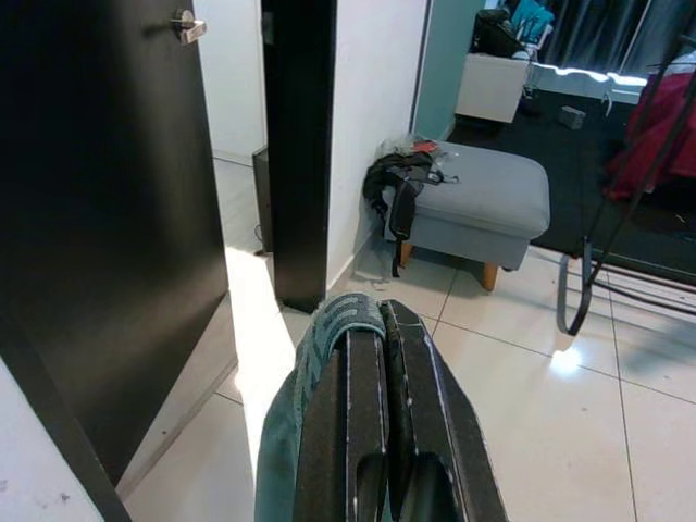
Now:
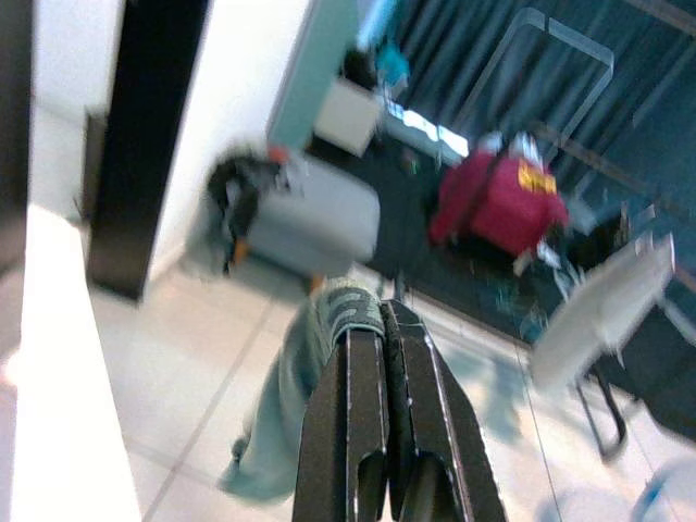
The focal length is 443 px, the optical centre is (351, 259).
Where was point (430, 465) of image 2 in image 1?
on the gripper
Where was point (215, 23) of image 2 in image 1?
[341, 35]
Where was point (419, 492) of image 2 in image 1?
on the gripper
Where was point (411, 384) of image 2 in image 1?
on the gripper
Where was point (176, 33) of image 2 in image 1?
[309, 57]
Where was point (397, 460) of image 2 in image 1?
on the gripper
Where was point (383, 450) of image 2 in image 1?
on the gripper
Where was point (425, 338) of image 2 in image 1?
on the gripper
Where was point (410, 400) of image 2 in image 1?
on the gripper
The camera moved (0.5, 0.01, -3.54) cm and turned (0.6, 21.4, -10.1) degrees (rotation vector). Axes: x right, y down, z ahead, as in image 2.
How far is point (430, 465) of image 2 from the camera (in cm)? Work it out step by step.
In image 1: it moves with the camera, so can't triangulate
Depth by eye ≈ 6.5 cm
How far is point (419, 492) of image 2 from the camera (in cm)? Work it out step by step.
In image 1: it moves with the camera, so can't triangulate
Depth by eye ≈ 6.5 cm
